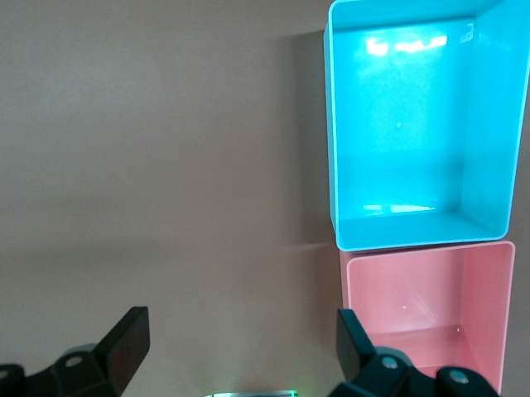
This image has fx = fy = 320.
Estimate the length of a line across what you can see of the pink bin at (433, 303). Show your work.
True size: about 24.6 cm
Edge pixels: (343, 300), (507, 316)
Apparent size = sqrt((507 - 343)^2 + (316 - 300)^2) = 165 px
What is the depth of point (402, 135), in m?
0.502
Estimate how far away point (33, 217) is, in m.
0.538
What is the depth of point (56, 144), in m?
0.505
